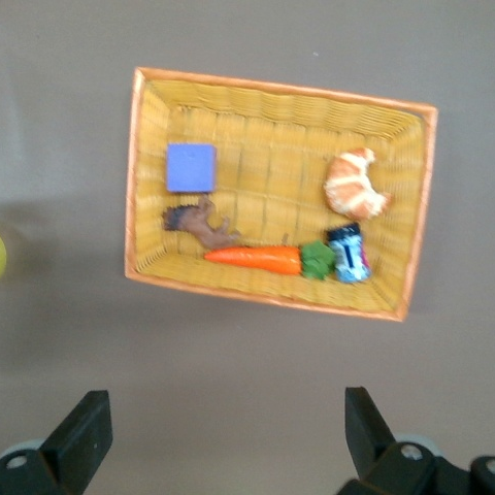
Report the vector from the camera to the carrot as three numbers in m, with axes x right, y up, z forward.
0.024, -0.013, 0.571
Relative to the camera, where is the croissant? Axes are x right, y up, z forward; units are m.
0.130, 0.068, 0.536
